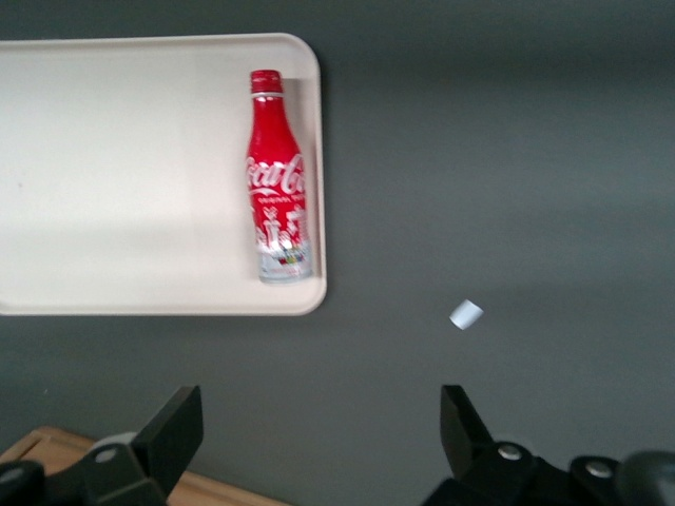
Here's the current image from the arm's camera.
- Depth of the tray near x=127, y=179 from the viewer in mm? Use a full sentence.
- From where the picture was taken, the tray near x=127, y=179 is about 408 mm away.
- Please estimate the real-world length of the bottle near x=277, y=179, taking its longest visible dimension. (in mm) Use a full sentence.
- Measured along its longest side, the bottle near x=277, y=179 is about 192 mm.
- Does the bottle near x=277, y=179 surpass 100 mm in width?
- No
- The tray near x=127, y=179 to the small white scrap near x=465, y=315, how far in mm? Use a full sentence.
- Going straight from the tray near x=127, y=179 to the small white scrap near x=465, y=315 covers 376 mm.
